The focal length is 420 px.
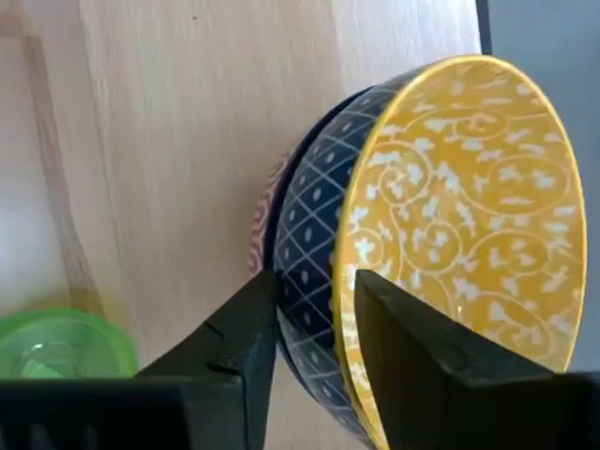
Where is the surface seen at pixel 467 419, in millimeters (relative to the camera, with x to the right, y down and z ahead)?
(23, 27, 58)

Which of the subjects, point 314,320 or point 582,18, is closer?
point 314,320

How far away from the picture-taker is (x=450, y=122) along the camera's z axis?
0.480ft

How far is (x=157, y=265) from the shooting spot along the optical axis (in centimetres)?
15.7

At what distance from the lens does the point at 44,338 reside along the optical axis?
0.468ft

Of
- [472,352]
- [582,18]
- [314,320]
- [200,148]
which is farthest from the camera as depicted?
[582,18]

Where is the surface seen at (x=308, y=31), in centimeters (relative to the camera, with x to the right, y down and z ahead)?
(0.4, -8.4, 18.1)

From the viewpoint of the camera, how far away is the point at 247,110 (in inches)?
6.68

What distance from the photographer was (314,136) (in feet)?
0.40

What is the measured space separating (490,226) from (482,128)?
1.52 inches

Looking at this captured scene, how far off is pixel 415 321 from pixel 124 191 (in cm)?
11.7

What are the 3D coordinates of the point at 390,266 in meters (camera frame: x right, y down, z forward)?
(0.035, 0.016, 0.165)

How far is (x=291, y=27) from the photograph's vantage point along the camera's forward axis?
177 mm

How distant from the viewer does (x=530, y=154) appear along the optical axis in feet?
0.49

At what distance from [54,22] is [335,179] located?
0.391 ft

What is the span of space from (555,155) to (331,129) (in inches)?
3.40

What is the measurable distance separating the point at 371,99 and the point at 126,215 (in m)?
0.10

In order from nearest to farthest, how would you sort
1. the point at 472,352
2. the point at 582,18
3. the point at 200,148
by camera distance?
the point at 472,352 → the point at 200,148 → the point at 582,18

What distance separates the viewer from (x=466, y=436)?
0.192 ft

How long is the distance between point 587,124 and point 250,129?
194.3cm

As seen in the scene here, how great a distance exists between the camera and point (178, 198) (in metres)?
0.16

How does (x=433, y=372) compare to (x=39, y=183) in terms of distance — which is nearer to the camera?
(x=433, y=372)

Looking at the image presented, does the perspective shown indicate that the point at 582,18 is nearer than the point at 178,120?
No
